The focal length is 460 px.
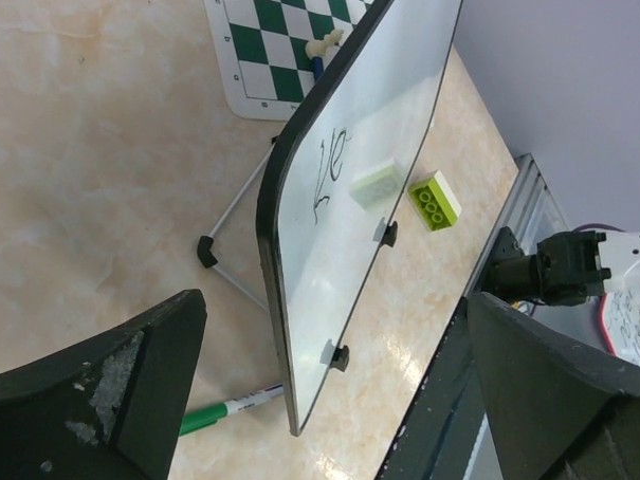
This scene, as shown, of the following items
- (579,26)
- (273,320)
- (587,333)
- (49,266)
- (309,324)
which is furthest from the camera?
(587,333)

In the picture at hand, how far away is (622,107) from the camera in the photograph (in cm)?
72.0

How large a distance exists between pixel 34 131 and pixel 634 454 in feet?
1.157

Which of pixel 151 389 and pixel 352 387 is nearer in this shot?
pixel 151 389

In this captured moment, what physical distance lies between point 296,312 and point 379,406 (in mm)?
302

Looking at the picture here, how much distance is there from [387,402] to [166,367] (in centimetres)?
39.4

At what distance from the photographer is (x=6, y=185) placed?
11.39 inches

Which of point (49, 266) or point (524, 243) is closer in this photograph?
point (49, 266)

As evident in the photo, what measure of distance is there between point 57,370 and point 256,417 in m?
0.309

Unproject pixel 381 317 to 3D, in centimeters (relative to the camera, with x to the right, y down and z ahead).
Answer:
(6.6, 8.3, 48.9)

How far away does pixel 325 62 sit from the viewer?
503 millimetres

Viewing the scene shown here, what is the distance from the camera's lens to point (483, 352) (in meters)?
0.130

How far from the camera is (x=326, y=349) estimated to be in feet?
1.109

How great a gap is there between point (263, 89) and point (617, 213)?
0.726 m

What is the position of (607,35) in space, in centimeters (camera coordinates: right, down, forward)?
(43.3, -30.8, 67.2)

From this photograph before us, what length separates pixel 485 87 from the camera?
81.5cm

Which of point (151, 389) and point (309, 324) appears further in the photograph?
point (309, 324)

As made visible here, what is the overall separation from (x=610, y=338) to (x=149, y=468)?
1.009 metres

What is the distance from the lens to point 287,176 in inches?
5.29

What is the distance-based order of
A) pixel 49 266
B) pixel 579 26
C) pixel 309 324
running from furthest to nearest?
pixel 579 26 → pixel 49 266 → pixel 309 324

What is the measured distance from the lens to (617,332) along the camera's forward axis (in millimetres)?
922

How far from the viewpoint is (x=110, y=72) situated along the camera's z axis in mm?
349

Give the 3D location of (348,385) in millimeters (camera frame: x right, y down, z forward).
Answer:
(28, 141, 440)
